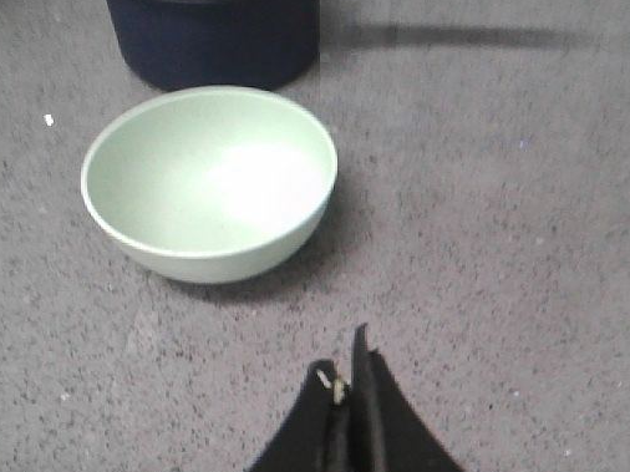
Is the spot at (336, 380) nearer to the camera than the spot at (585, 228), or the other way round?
It's the spot at (336, 380).
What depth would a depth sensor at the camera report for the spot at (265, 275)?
The spot at (265, 275) sits about 35 cm away.
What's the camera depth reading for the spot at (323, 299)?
About 34 cm from the camera.
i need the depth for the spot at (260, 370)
I'd estimate 31 cm.
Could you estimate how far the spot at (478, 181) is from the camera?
40 cm or so.
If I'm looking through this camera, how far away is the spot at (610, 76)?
48 cm.
